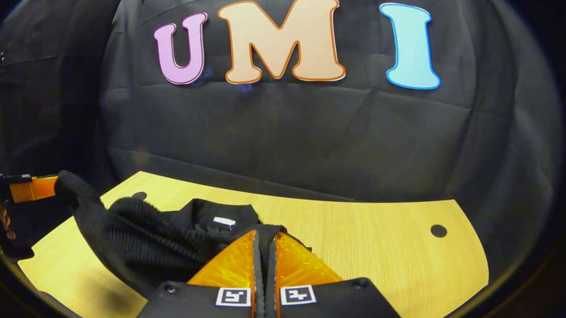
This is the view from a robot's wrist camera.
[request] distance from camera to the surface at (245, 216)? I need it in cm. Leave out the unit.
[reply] 43.2
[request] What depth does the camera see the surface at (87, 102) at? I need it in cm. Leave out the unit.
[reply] 62.9
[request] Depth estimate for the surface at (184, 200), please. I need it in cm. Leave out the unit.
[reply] 49.9
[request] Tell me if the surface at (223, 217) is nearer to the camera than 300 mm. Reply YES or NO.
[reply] NO
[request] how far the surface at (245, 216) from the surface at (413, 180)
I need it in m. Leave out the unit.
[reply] 0.499
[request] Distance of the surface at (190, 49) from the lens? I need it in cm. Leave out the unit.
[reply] 55.9
